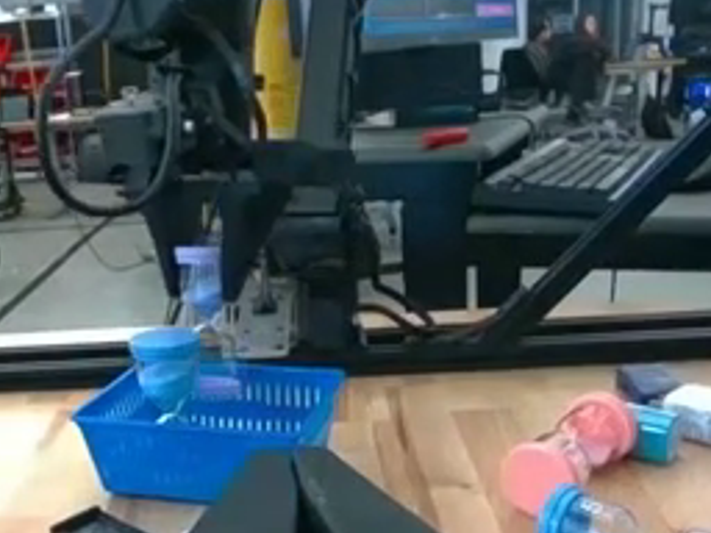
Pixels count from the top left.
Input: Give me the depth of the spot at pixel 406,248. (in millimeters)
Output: 1082
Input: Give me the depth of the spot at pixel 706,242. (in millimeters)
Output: 1013
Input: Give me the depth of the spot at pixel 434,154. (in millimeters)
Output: 1069
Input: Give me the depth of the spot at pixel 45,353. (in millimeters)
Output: 790
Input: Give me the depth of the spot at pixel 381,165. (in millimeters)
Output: 1061
